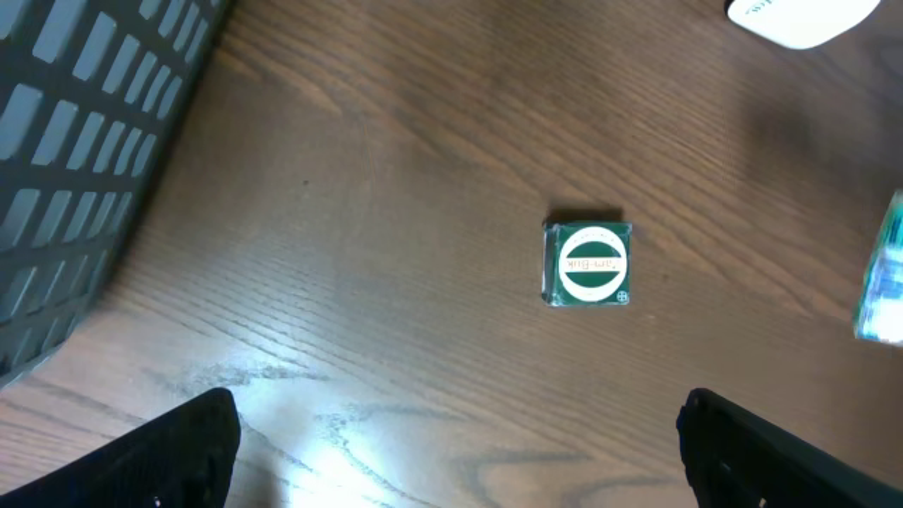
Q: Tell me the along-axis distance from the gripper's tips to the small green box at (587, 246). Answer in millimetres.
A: Approx. 240 mm.
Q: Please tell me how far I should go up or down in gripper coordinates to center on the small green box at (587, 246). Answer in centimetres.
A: 7.3 cm down.
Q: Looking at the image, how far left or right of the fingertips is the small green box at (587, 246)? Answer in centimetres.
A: 10.0 cm to the right.
